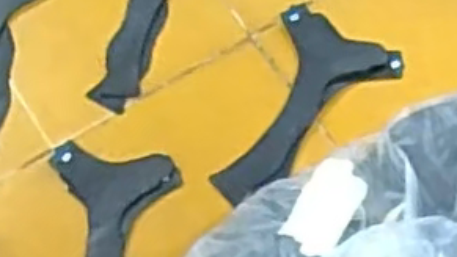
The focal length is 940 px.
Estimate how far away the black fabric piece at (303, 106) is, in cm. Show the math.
Opposite edges: (325, 16), (230, 205)
Actual size: about 18.0 cm
Size in pixels = sqrt((325 - 230)^2 + (205 - 16)^2) = 212 px
Distance from the camera = focal length * actual size / size in pixels = 940 * 18.0 / 212 = 79.8 cm
